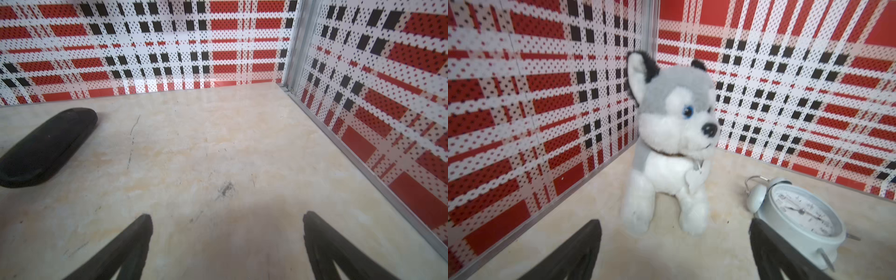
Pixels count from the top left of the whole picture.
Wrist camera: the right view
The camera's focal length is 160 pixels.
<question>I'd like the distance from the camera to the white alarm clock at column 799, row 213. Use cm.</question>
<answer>Around 25.5 centimetres</answer>
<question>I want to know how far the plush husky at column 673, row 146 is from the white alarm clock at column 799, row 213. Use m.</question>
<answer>Around 0.240 metres</answer>
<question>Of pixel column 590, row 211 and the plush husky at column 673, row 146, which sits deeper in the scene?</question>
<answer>Pixel column 590, row 211</answer>
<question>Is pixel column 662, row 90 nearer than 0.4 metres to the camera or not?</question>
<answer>Yes</answer>
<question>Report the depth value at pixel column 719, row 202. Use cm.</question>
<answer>Around 30.5 centimetres</answer>
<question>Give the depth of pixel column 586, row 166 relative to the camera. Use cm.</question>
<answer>Around 37.2 centimetres</answer>
